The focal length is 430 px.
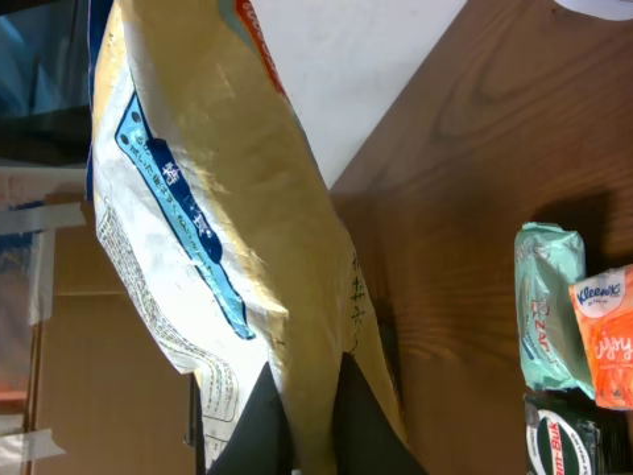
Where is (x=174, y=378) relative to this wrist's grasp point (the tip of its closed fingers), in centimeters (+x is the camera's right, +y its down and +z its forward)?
(-28.6, 25.3, 76.8)

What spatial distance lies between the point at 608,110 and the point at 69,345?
90.5 centimetres

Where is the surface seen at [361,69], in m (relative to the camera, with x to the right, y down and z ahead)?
(0.058, -0.216, 0.550)

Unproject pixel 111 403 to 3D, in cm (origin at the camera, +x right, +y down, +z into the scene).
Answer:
(-39.9, 32.2, 81.3)

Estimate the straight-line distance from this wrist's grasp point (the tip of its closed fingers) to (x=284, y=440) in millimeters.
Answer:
25

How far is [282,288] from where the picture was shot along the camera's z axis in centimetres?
7.9

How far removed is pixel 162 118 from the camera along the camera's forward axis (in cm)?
8.2

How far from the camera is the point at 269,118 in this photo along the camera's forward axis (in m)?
0.087

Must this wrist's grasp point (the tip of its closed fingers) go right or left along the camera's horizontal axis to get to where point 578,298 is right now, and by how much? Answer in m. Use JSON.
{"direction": "right", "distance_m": 0.162}

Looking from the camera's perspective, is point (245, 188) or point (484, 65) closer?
point (245, 188)

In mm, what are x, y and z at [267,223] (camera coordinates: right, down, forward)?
(-10, -3, 82)

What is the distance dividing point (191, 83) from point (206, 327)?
5.6cm

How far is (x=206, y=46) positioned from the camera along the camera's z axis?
0.281ft

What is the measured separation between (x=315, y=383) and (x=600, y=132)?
294 millimetres

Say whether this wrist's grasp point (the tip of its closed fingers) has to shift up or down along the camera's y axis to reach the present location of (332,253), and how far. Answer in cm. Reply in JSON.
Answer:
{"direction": "up", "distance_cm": 3.1}

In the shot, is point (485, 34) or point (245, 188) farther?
point (485, 34)

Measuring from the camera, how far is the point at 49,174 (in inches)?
34.32

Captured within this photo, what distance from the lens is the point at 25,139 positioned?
874 millimetres

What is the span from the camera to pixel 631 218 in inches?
10.39

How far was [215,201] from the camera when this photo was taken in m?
0.080

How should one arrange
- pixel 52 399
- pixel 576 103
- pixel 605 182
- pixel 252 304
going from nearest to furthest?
pixel 252 304
pixel 605 182
pixel 576 103
pixel 52 399

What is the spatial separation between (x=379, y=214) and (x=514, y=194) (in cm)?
31.8

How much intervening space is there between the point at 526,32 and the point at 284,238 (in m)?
0.363

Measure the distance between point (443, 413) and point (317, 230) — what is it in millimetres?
461

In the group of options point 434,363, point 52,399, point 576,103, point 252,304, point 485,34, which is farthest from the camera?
point 52,399

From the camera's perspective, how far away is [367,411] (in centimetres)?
6.9

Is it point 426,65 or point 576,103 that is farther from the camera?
point 426,65
